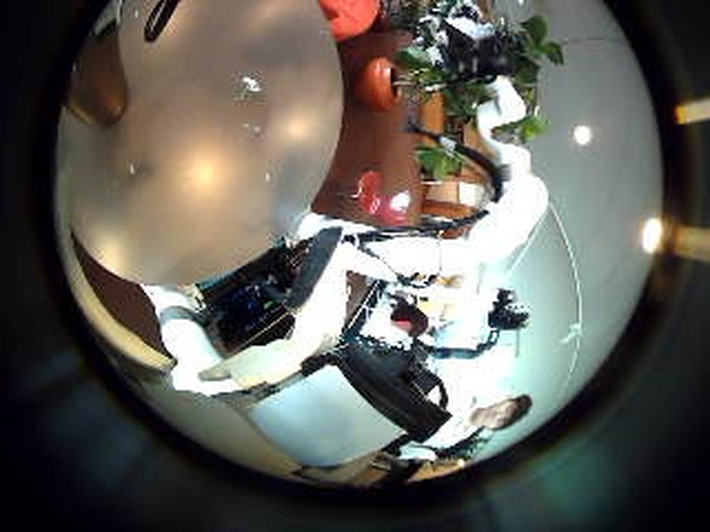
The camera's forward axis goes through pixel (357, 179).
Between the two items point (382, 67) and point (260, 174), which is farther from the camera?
point (382, 67)

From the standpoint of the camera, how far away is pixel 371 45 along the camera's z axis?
7.022 feet

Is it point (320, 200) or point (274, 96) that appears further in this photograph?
point (320, 200)

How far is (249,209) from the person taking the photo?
34.4 cm

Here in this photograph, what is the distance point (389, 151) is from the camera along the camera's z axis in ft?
10.327

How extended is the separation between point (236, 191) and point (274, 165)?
0.114 m

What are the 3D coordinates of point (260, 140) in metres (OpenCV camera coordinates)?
(-0.226, -0.091, 0.353)

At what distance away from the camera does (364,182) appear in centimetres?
161.9

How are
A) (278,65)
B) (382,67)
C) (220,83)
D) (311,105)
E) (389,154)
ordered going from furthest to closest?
(389,154), (382,67), (311,105), (278,65), (220,83)

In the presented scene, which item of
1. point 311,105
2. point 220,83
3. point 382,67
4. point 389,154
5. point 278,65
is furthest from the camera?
point 389,154

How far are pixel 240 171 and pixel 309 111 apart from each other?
0.266 metres

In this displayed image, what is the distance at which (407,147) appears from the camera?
4265 millimetres

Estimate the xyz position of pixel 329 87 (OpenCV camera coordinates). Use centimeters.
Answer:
(-9.8, -32.0, 53.2)

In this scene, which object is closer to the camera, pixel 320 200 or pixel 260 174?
pixel 260 174

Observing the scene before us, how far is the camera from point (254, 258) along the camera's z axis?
1.159 ft

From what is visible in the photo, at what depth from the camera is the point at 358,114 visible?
2069 millimetres

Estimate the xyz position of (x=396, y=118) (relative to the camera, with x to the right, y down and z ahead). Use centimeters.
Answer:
(79.3, -127.5, 332.5)

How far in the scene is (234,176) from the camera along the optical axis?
306mm

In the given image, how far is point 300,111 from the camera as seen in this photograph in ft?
1.453

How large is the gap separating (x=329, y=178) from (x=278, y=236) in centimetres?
134.2

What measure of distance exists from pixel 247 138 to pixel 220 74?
6.03 inches

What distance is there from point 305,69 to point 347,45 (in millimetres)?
1777

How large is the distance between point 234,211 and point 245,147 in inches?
5.63
